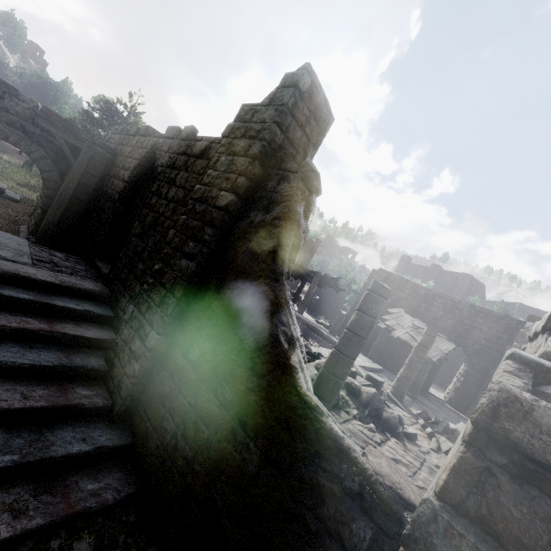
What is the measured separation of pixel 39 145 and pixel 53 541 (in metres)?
10.7

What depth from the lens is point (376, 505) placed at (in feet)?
8.41

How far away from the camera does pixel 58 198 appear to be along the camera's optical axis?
352 inches

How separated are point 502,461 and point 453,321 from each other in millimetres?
20647

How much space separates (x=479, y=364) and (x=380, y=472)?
64.5 ft

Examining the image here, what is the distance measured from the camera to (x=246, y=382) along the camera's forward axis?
3.83 meters

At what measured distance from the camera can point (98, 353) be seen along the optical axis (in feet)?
19.4

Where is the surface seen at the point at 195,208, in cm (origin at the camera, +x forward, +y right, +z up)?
(552, -161, 134)

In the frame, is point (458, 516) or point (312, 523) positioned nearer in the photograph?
point (458, 516)

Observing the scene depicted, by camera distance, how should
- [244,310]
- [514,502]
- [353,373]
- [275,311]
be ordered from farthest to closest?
[353,373]
[244,310]
[275,311]
[514,502]

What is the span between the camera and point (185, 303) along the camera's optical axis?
200 inches

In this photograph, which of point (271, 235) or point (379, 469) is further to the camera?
point (271, 235)

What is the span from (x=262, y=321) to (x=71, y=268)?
22.3 feet

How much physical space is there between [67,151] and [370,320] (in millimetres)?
10300

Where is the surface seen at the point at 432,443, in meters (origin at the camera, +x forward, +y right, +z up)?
(8.00, 4.56, -4.89)

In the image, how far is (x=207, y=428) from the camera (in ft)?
13.3

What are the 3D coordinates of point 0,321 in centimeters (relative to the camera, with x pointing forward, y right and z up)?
(477, -477, -80)

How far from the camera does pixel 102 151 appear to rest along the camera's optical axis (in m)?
9.94

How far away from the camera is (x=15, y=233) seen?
11945mm

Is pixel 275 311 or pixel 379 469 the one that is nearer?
pixel 379 469

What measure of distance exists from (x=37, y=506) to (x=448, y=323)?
22.1 metres

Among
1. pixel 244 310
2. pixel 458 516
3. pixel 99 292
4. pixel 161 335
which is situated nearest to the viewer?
pixel 458 516

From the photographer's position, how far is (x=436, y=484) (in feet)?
7.51
